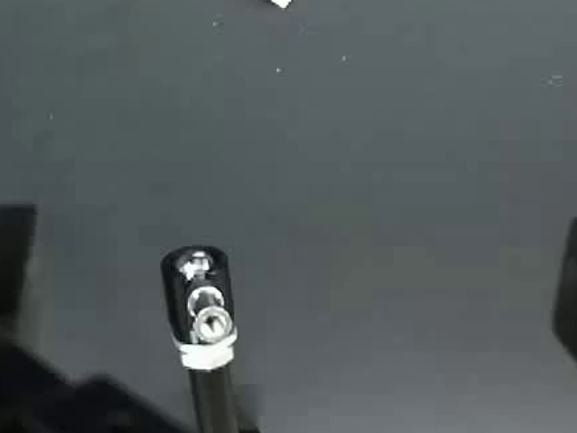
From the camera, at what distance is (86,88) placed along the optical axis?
607 mm

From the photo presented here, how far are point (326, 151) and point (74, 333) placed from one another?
0.222 metres

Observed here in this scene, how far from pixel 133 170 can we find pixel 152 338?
0.142m

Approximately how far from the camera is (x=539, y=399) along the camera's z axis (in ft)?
2.887

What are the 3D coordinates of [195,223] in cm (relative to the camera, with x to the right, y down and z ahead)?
(-6.6, 0.5, 68.5)

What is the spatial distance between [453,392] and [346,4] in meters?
0.360

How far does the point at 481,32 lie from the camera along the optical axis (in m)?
0.684

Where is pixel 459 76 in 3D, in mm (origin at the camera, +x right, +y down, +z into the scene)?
(116, -98, 695)

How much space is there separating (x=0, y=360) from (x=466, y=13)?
1.982 feet

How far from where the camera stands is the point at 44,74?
59.3cm

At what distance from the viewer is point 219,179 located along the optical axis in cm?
67.3

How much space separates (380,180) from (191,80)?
0.547 ft

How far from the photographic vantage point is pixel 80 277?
2.216 feet

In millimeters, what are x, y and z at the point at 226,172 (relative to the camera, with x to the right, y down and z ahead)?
(-43, -30, 673)

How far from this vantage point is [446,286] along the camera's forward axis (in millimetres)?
787

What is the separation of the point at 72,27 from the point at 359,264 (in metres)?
0.289

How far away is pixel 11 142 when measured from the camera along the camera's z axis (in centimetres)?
60.8

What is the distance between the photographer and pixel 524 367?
85.6 centimetres
